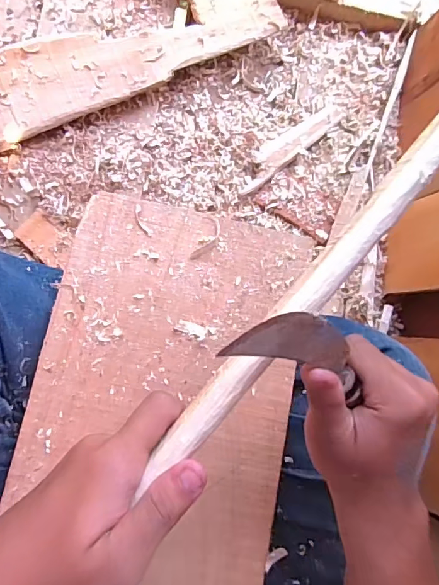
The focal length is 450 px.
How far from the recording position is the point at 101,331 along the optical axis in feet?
1.13

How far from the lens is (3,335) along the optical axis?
32.9 cm

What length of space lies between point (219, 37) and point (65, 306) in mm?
429

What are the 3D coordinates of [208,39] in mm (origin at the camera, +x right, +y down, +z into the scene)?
(-15, -330, 563)

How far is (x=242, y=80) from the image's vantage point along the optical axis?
61.1cm

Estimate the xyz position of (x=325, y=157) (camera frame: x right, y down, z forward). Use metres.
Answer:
(0.142, -0.186, 0.621)

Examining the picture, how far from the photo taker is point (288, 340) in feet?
0.67

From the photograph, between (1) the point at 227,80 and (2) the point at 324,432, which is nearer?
(2) the point at 324,432

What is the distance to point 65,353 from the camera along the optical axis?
338 millimetres

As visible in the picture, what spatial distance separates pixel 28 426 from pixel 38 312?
9.0 cm

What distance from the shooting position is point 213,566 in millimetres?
346

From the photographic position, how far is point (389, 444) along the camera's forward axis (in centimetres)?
26.3

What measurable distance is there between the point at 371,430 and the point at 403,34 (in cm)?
60.6

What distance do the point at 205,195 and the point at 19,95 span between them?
26.9 centimetres

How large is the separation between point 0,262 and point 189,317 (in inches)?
6.54

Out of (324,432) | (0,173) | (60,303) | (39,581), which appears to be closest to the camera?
(39,581)

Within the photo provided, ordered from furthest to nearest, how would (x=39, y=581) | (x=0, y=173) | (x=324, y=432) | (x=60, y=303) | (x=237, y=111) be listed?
(x=237, y=111), (x=0, y=173), (x=60, y=303), (x=324, y=432), (x=39, y=581)

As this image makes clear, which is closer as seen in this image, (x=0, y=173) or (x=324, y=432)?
(x=324, y=432)

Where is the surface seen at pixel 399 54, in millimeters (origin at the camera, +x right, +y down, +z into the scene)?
(249, -338, 645)

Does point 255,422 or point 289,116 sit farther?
point 289,116

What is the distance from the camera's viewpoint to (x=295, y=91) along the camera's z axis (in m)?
0.62

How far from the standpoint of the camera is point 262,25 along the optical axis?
0.58m

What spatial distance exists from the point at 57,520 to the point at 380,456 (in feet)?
0.57
